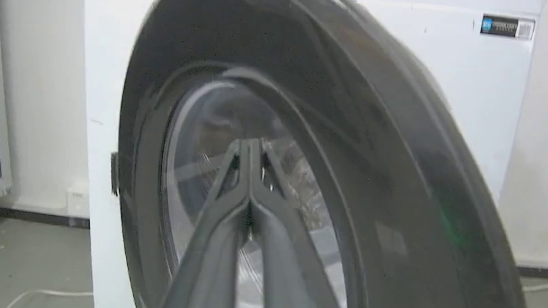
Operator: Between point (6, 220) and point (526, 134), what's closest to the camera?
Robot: Point (526, 134).
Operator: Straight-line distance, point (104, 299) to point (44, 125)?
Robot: About 80.3 cm.
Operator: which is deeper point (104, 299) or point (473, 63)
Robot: Point (104, 299).
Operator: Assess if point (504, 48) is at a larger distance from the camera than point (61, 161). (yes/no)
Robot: No.
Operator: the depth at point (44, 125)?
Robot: About 106.7 cm.
